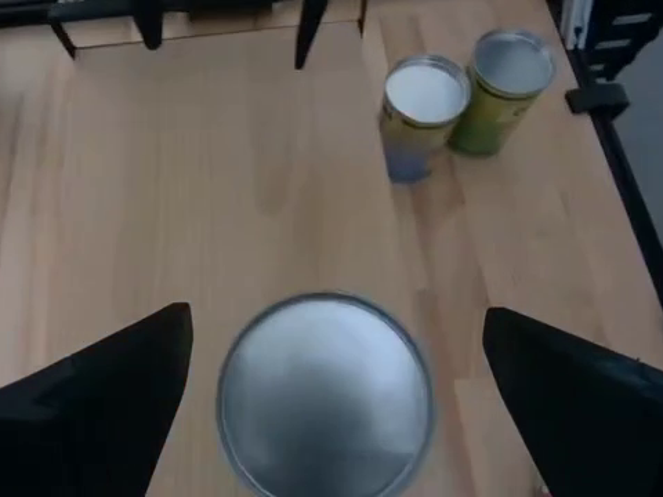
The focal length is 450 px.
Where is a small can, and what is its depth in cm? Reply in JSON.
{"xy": [513, 69], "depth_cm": 35.9}
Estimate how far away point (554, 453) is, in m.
0.08
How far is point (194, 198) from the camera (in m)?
0.27
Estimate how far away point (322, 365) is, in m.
0.14
